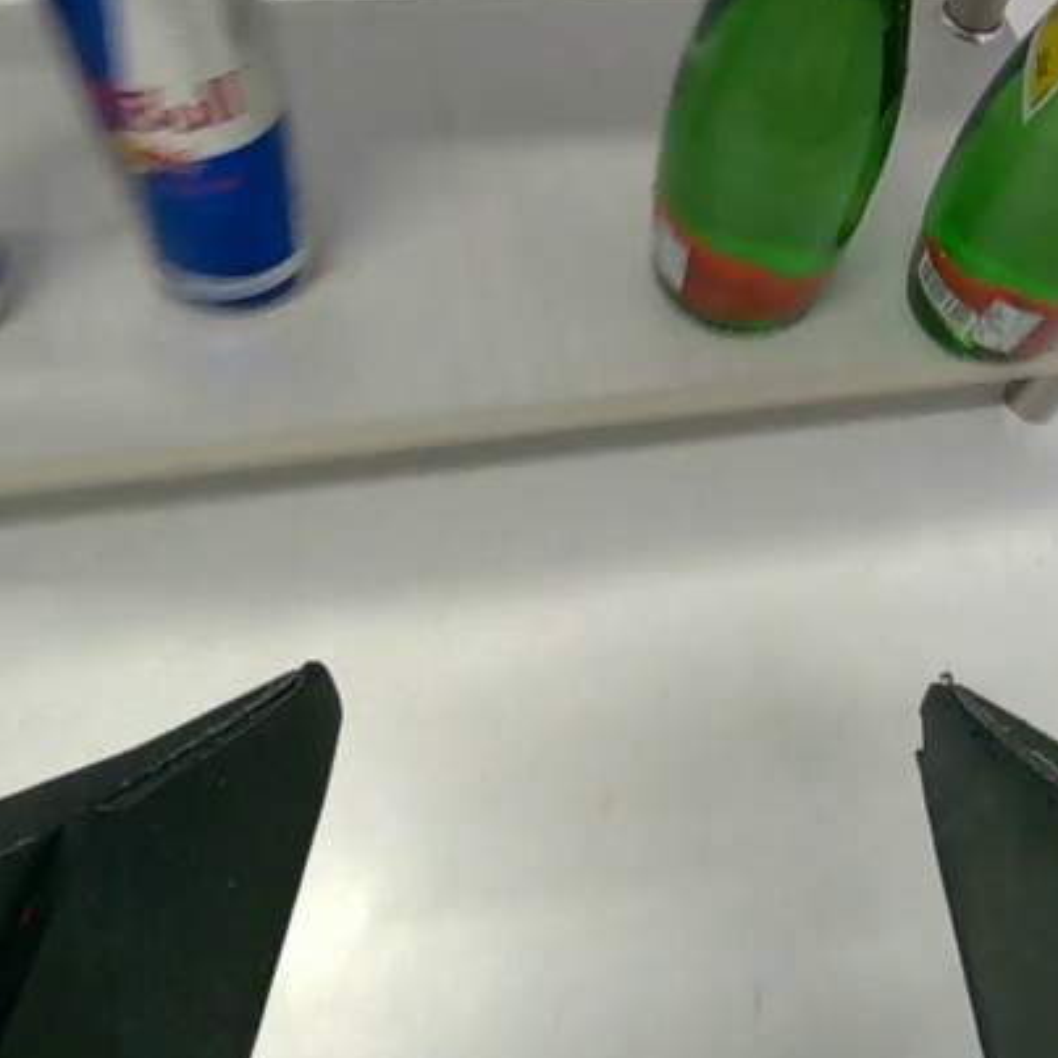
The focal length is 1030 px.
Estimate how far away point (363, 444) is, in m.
0.324
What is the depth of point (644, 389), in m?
0.339
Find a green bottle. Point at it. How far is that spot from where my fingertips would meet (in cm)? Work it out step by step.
Where the fingertips would meet: pixel (624, 701), depth ≈ 14.9 cm
Green bottle: pixel (794, 66), depth ≈ 26.8 cm
Ahead = object depth - fingertip depth = 26.8 - 14.9 = 11.9 cm
Right of the fingertips ≈ 4.0 cm
Down from the fingertips ≈ -15.2 cm
Distance = sqrt(ahead^2 + right^2 + down^2) = sqrt(11.9^2 + 4.0^2 + (-15.2)^2) = 19.7 cm
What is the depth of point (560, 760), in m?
0.350
